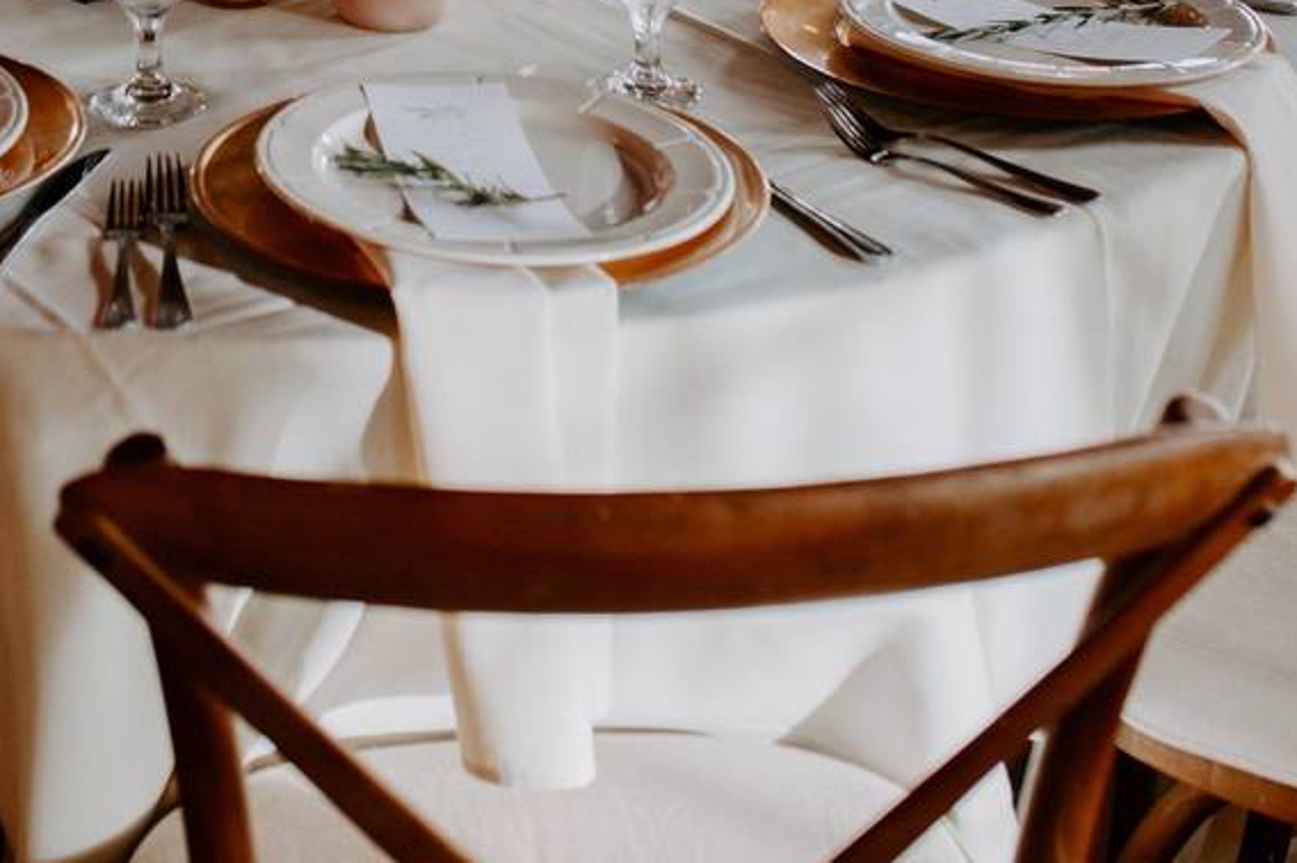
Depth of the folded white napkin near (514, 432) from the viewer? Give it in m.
1.669 m
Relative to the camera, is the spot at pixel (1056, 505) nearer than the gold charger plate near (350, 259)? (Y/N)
Y
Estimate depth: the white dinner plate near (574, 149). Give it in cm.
186.3 cm
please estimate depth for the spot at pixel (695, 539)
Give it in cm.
130.8 cm
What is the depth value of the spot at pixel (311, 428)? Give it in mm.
1697 mm
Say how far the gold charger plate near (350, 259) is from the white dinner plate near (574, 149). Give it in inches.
7.9 in
